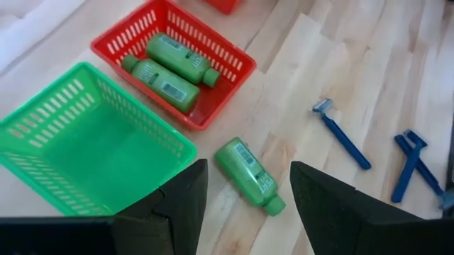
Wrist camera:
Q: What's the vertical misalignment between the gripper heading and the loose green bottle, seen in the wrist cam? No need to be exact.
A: Down by 80 mm.
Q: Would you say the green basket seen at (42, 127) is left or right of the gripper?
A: Left.
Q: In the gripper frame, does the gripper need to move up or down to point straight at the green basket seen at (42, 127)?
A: Down.
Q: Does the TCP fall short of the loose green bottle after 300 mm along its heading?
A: No.
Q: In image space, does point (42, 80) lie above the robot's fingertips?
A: Yes.
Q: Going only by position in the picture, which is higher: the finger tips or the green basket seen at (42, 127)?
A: The green basket seen at (42, 127).
